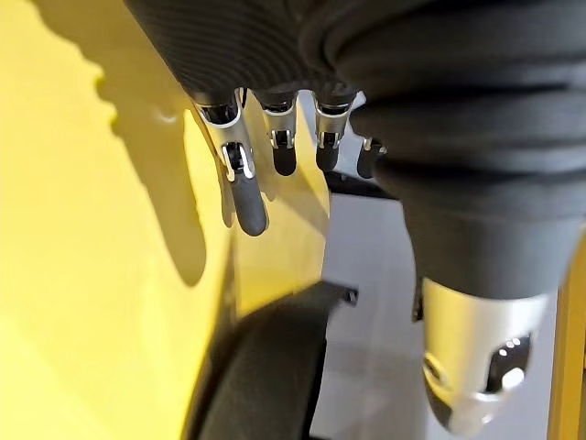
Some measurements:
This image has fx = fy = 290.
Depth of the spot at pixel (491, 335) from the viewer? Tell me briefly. Looks like 61 millimeters.
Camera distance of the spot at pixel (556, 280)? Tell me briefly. 56 millimeters, roughly.
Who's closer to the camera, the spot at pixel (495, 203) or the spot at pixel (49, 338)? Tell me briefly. Looks like the spot at pixel (495, 203).
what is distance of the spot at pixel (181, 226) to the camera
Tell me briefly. The camera is 130 millimeters from the spot at pixel (181, 226).
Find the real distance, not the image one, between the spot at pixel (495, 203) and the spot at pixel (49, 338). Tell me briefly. approx 115 millimeters
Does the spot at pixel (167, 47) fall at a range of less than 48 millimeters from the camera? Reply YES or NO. NO
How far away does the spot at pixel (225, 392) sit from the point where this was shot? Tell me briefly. It's roughly 149 millimeters from the lens.
